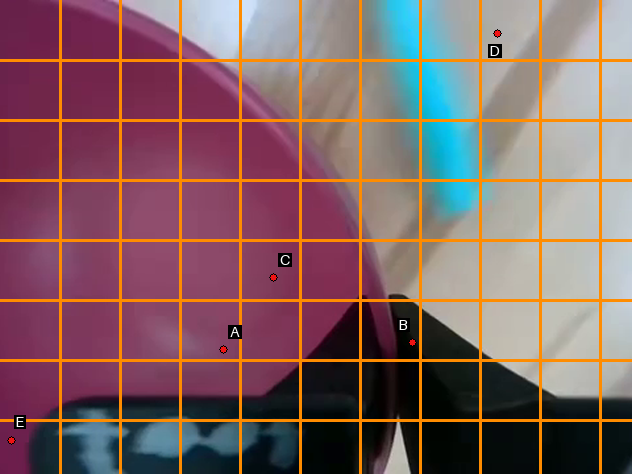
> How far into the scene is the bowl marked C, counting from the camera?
5.6 inches
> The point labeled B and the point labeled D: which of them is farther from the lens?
the point labeled D
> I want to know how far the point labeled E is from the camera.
5.4 inches
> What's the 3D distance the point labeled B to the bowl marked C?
2.9 inches
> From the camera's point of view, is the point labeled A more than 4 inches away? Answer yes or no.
yes
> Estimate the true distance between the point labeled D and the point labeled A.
6.0 inches
